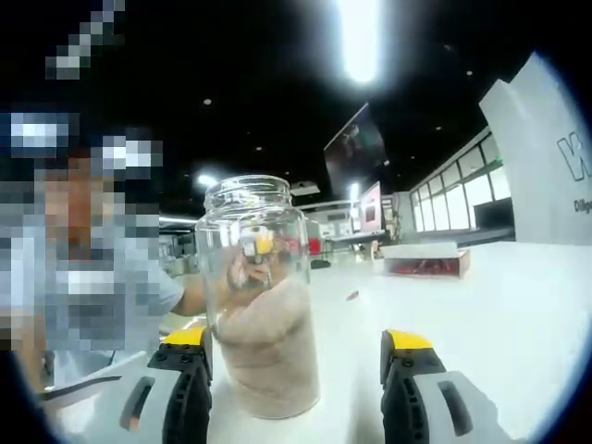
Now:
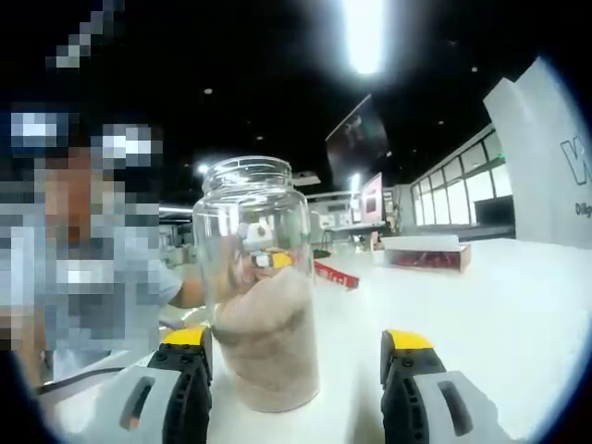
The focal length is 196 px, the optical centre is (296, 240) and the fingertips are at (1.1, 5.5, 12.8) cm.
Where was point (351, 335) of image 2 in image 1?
[352, 342]
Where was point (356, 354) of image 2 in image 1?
[356, 359]
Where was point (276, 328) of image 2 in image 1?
[277, 338]
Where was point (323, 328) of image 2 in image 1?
[323, 336]
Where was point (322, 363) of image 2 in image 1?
[322, 370]
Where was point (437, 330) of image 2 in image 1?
[436, 336]
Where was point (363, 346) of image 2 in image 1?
[363, 351]
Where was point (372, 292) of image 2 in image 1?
[372, 301]
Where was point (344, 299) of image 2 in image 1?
[344, 307]
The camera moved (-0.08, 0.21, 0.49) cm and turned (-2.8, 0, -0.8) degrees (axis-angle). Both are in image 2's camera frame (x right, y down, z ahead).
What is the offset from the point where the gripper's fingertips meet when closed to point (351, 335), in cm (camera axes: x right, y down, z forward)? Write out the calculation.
In image 1: (352, 342)
Lens distortion: too large to triangulate
Depth ~ 20.3 cm
Right of the camera ~ 6.5 cm
Down from the camera ~ 11.0 cm
Offset = (right, down, depth) - fingertips = (6.5, 11.0, 20.3) - (1.1, 5.5, 12.8) = (5.4, 5.5, 7.5) cm
Would closing now pinch that exact spot? no
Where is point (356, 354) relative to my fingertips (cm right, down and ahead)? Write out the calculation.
In image 1: (356, 359)
Lens distortion: too large to triangulate
Depth ~ 16.3 cm
Right of the camera ~ 6.0 cm
Down from the camera ~ 11.2 cm
Offset = (right, down, depth) - fingertips = (6.0, 11.2, 16.3) - (1.1, 5.5, 12.8) = (4.9, 5.7, 3.5) cm
Would closing now pinch that exact spot? no
